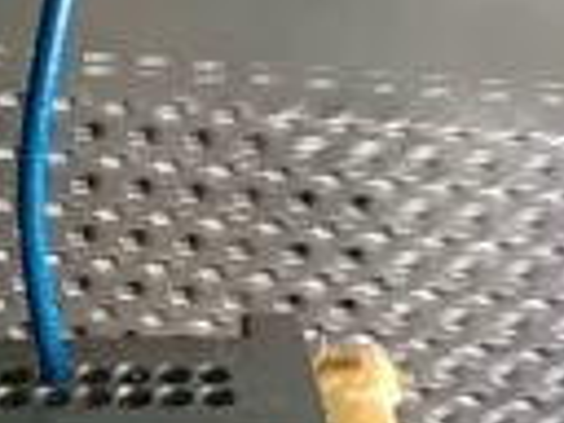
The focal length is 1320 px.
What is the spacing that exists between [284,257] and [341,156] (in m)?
0.043

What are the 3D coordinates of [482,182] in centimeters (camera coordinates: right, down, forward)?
(7.0, -1.0, 49.0)

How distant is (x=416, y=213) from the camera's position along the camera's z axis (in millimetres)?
493

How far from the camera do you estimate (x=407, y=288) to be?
50.0 centimetres

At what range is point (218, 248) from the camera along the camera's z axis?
0.492 metres

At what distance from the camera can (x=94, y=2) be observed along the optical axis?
1.527ft

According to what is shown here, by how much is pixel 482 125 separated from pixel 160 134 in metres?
0.113

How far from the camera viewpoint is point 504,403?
20.24 inches

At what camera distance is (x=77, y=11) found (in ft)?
1.529

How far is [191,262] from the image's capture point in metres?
0.493

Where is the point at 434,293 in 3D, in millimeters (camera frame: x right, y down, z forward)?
(55, 30, 502)

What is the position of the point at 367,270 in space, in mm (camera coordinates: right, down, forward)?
(31, 22, 497)

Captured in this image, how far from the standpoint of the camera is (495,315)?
50.4 centimetres

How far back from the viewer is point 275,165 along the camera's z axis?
48.5 centimetres
